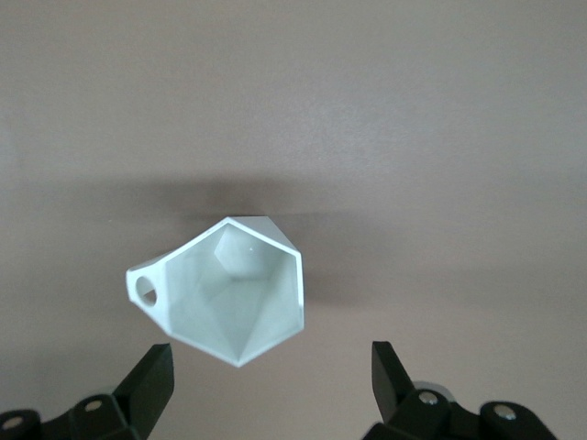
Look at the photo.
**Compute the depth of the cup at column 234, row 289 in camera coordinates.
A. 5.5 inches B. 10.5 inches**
B

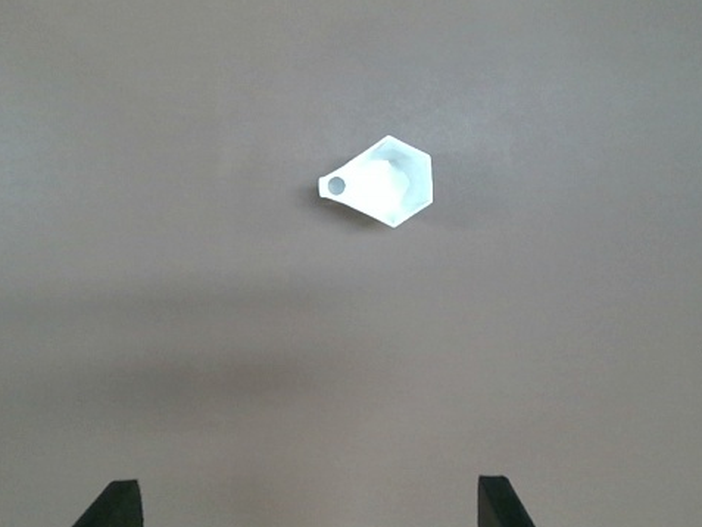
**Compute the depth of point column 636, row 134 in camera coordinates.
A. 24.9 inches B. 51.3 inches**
A

